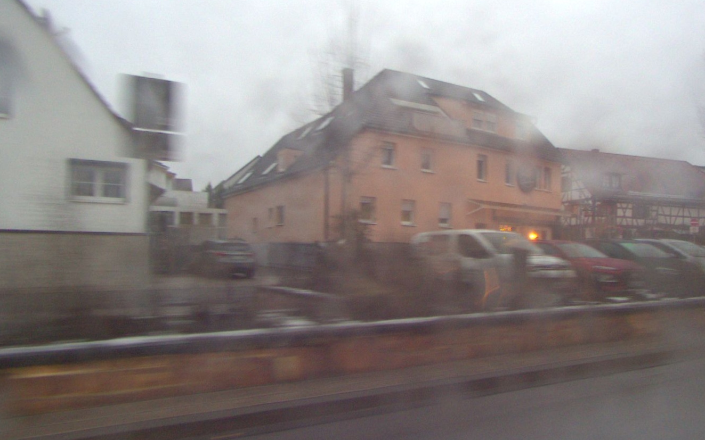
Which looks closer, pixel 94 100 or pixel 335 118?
pixel 335 118

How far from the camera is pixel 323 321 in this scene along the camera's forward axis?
5532 mm

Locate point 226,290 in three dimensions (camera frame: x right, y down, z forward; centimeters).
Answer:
(-137, 74, 573)

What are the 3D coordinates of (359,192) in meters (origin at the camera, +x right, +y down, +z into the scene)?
(0.34, -1.26, 24.76)

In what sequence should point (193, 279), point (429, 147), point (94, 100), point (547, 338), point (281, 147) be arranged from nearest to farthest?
point (193, 279) < point (547, 338) < point (94, 100) < point (429, 147) < point (281, 147)

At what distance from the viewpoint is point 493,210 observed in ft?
94.7

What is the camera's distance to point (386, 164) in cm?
2535

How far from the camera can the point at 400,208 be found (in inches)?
1035

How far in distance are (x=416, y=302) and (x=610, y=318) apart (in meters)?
3.02

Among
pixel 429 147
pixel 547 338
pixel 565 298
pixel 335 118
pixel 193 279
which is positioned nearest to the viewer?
pixel 193 279

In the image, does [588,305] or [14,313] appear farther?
[588,305]

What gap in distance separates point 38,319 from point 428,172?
23.2 m

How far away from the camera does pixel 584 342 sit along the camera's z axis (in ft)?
22.7

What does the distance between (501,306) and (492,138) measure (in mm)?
23960

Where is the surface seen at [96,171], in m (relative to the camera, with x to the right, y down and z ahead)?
(-8.40, -1.53, 17.63)

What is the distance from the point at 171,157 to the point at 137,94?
0.79 m

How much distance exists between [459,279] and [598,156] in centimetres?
4926

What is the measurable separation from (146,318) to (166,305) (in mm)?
229

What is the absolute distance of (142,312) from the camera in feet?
17.0

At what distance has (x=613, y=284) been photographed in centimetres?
953

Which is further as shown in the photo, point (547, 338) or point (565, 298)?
point (565, 298)

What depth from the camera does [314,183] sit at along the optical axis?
25113mm

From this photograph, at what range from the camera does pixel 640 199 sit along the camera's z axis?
42.2 m
